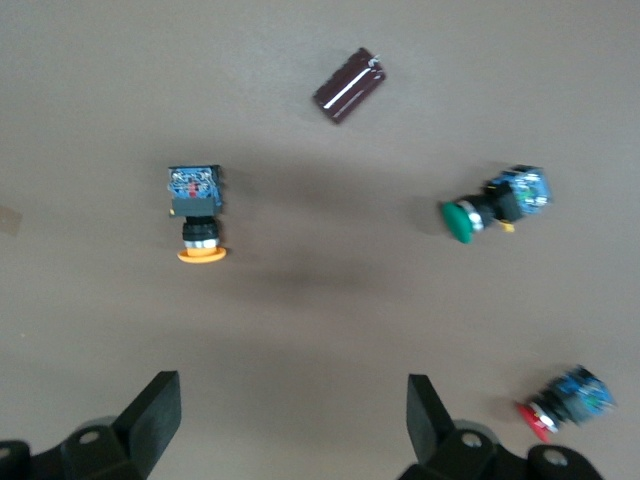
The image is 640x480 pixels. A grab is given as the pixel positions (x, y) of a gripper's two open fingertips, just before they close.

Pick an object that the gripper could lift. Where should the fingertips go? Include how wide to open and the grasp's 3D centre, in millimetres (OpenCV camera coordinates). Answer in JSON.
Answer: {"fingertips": [[479, 173], [503, 236]], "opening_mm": 62, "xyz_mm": [144, -31, 328]}

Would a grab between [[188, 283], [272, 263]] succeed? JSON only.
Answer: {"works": false, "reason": "misses"}

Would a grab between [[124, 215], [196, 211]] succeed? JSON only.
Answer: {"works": false, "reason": "finger_hits_object"}

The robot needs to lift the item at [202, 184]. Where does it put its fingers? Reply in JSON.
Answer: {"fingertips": [[165, 210], [235, 208]]}

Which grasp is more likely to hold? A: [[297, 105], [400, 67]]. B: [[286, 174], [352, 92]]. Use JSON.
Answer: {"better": "A", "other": "finger_hits_object"}

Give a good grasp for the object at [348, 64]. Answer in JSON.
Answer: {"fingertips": [[325, 62], [369, 112]]}

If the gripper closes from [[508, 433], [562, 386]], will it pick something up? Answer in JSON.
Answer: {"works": false, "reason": "finger_hits_object"}

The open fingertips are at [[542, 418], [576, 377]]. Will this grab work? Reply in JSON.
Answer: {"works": false, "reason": "too_narrow"}

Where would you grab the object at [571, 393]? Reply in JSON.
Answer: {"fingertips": [[521, 424], [587, 364]]}

